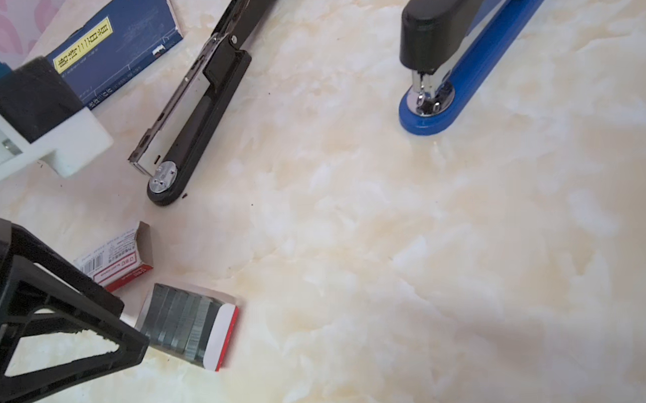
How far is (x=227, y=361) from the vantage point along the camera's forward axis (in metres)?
0.20

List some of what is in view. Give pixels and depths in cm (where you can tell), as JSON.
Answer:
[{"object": "blue stapler", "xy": [477, 29]}, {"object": "black stapler", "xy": [208, 81], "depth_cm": 29.6}]

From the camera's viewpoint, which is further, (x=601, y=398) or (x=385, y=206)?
(x=385, y=206)

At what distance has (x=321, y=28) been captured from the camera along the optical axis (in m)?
0.31

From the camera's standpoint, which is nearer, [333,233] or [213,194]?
[333,233]

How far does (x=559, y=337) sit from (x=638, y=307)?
0.03m

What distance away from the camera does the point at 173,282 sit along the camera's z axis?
0.785ft

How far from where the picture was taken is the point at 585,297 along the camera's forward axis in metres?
0.15

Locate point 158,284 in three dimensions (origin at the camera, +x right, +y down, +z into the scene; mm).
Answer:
(-118, 57, 231)

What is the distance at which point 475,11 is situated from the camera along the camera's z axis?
183 millimetres

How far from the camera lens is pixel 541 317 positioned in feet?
0.51

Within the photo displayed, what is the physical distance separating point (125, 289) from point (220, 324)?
0.350 ft

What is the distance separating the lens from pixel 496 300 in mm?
165

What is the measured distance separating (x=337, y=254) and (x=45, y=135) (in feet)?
0.53

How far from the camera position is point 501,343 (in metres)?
0.16

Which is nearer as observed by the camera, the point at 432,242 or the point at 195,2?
the point at 432,242

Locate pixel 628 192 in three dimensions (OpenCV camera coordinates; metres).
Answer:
(0.148, -0.003, 0.169)

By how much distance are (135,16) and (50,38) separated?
0.23 metres
